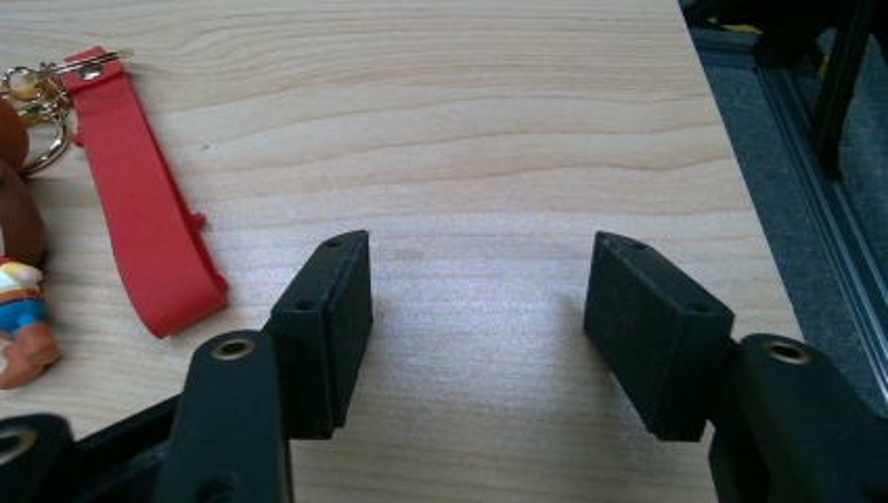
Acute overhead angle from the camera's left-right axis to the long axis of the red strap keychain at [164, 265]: 56 degrees
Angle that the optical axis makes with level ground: 61 degrees
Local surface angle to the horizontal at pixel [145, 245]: 5 degrees
